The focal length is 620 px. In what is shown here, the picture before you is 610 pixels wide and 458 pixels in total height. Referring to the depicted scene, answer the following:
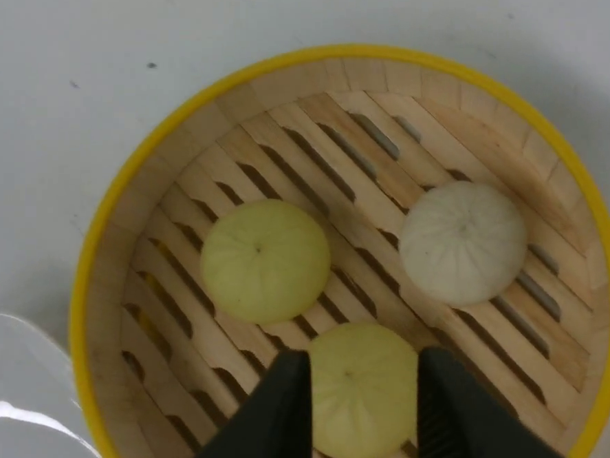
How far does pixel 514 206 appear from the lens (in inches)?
10.23

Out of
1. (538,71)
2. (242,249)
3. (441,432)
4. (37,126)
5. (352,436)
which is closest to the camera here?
(441,432)

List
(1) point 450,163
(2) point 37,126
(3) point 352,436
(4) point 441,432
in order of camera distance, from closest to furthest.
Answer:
(4) point 441,432, (3) point 352,436, (1) point 450,163, (2) point 37,126

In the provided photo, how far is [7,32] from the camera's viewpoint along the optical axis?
397 mm

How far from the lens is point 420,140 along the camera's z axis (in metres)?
0.297

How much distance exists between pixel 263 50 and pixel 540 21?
0.499ft

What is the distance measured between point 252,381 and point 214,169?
0.104m

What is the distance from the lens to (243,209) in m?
0.272

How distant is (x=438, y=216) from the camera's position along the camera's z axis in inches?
9.97

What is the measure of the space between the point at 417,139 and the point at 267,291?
0.106 meters

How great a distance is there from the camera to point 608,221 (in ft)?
0.779

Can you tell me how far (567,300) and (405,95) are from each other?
11.6cm

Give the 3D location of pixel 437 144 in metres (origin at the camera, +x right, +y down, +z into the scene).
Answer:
(0.063, -0.040, 0.291)

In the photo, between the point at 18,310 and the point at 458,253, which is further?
the point at 18,310

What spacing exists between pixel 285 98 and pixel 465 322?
136 mm

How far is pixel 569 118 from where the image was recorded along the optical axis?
0.312m

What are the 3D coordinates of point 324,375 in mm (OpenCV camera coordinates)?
(8, 58, 247)

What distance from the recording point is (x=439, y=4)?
0.344 meters

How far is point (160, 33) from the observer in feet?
1.228

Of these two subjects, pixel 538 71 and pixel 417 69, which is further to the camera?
pixel 538 71

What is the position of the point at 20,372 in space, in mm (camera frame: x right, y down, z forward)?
(-144, 73, 326)

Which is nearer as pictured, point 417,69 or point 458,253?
point 458,253

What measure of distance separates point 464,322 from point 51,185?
24.0cm
